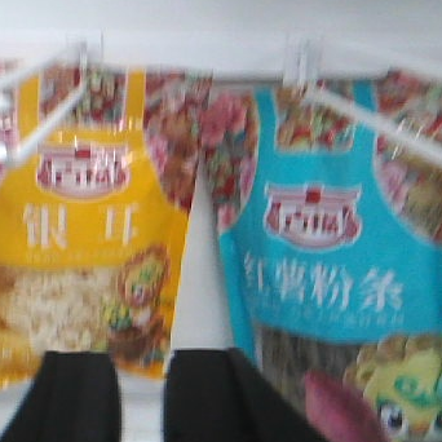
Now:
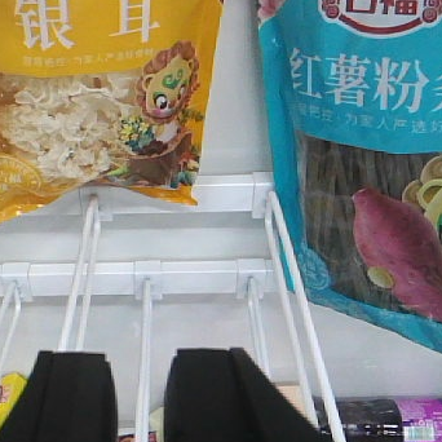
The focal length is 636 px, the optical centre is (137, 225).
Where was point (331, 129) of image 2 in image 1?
[280, 320]
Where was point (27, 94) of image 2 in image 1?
[25, 283]
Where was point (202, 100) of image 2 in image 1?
[172, 290]
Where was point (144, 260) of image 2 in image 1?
hidden
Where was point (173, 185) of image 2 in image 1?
[147, 363]
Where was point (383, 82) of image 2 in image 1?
[317, 284]
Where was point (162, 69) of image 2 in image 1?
[139, 265]
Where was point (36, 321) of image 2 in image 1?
out of view
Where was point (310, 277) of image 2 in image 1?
out of view
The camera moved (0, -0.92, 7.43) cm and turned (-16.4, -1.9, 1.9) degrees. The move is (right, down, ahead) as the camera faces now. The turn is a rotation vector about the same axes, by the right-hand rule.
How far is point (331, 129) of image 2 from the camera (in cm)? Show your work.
Match in image 1: (280, 320)
Lens distortion: small
Without the rotation = (280, 320) rotated by (16.4, 1.9, -1.9) degrees = (302, 132)
Shift in x = 302 - 331 = -29 px
Pixels from centre = 302 - 137 = 165 px
Depth = (focal length * move right - pixels from centre * move ahead) / shift = (636 * 0 - 165 * 7.43) / (-29) = (0 - 1225.95) / (-29) = -1225.95 / (-29) = 42.3 cm
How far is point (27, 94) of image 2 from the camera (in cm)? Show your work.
Match in image 1: (25, 283)
Lens distortion: small
Without the rotation = (25, 283) rotated by (16.4, 1.9, -1.9) degrees = (44, 103)
Shift in x = 44 - 27 = 17 px
Pixels from centre = 44 - 137 = -93 px
Depth = (focal length * move right - pixels from centre * move ahead) / shift = (636 * 0 - (-93) * 7.43) / 17 = (0 - (-690.99)) / 17 = 690.99 / 17 = 40.6 cm
